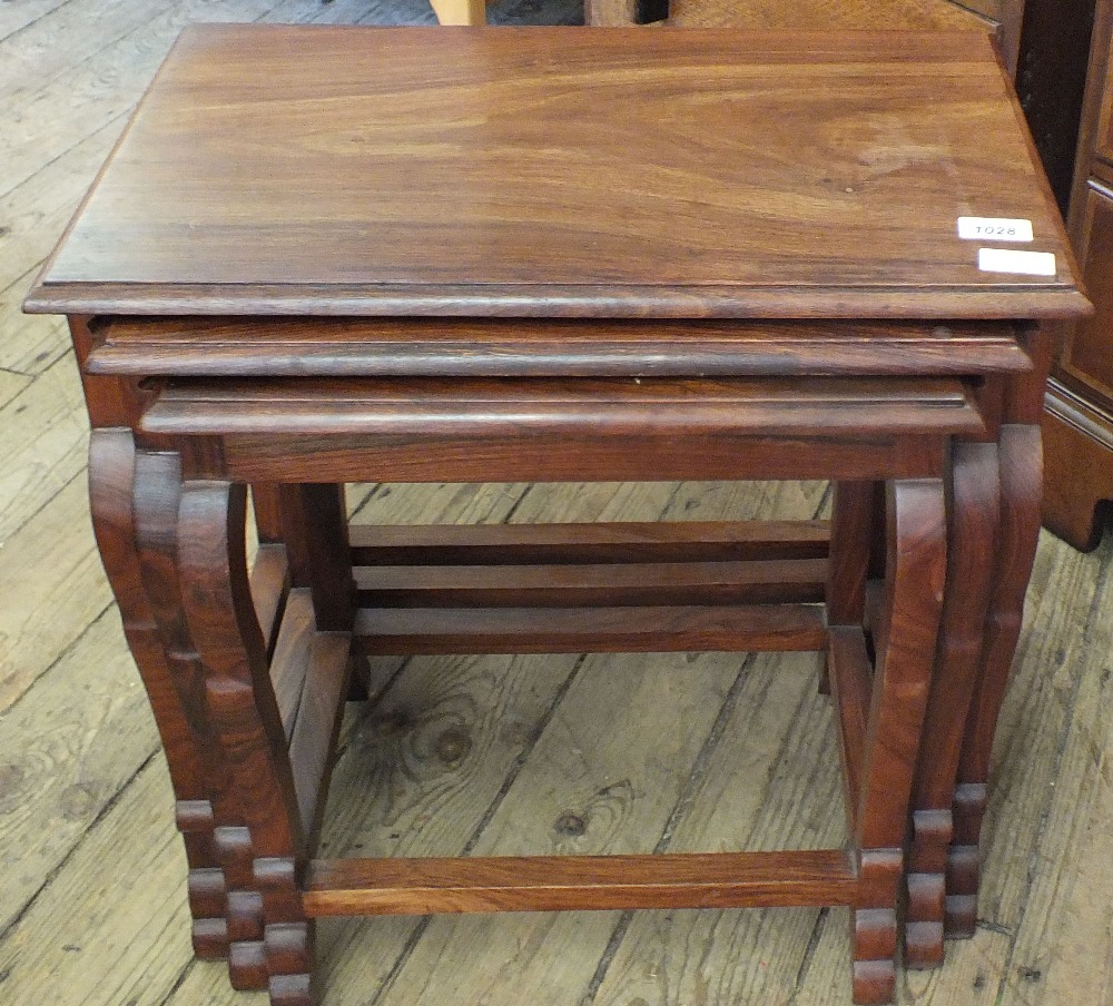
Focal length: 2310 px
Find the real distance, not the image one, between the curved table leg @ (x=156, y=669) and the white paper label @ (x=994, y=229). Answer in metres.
Close to 0.538 m.
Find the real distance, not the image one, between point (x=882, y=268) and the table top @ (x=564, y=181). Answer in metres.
Close to 0.191 m.
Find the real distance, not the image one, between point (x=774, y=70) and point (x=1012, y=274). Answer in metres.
Close to 0.261 m.
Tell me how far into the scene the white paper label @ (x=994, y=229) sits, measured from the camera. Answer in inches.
Maybe 48.5 in.
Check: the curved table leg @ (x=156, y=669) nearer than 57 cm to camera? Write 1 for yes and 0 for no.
0
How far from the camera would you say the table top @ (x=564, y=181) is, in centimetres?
128.5 cm or so.
